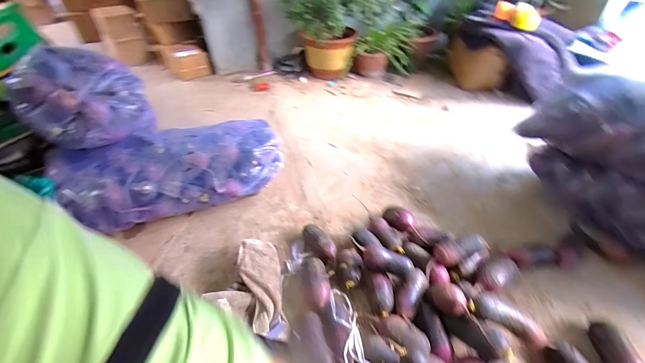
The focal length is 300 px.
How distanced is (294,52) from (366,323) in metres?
1.590

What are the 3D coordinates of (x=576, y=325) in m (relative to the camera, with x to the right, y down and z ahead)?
(0.581, 0.329, 0.685)

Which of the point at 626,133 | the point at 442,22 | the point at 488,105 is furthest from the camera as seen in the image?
the point at 442,22

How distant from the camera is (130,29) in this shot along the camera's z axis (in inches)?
87.44

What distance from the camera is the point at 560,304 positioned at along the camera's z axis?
73.1cm

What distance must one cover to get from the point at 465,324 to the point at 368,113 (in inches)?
40.62

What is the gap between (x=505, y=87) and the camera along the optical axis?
151.4cm

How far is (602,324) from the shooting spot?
25.66 inches

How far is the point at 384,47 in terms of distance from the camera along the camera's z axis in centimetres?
154.8

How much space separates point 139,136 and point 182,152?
0.141m

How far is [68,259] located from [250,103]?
1.577 metres

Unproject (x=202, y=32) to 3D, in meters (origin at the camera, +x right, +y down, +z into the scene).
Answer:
(-0.782, -0.972, 1.953)

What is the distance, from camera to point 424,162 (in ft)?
3.822

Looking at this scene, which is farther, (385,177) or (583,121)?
(385,177)

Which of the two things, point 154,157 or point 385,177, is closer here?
point 154,157

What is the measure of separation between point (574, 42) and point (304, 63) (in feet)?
4.516

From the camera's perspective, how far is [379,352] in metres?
0.611

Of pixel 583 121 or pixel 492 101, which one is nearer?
pixel 583 121

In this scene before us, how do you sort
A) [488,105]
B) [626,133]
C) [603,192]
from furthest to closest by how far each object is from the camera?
[488,105]
[603,192]
[626,133]

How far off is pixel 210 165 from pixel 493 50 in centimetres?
134.7

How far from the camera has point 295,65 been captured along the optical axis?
1.709m

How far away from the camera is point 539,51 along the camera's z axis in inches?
50.95

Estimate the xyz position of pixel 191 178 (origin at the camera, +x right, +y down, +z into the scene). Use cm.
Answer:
(-38.6, -0.9, 87.8)
